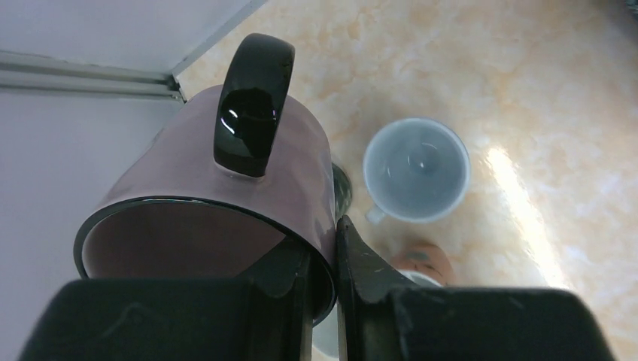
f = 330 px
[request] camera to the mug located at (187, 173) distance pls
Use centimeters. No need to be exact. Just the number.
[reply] 9
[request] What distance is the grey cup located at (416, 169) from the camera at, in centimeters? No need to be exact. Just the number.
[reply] 33
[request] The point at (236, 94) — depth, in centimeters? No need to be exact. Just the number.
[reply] 8
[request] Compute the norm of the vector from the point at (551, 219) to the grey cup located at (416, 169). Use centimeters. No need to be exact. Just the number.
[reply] 14
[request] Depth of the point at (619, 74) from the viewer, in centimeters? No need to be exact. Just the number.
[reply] 27
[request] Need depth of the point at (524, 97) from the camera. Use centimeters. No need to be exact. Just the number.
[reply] 30
